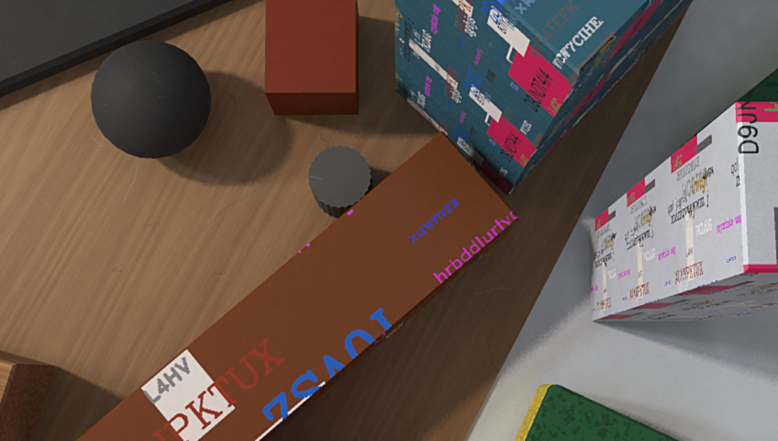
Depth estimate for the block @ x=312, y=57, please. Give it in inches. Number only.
15.4
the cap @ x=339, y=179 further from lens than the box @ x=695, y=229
Yes
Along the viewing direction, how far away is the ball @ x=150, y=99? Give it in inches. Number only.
14.9
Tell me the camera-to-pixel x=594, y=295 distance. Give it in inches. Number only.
15.9
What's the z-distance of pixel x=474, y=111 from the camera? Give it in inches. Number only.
13.9
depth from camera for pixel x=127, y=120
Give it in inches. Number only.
15.0
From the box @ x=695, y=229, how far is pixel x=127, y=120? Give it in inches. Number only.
8.1
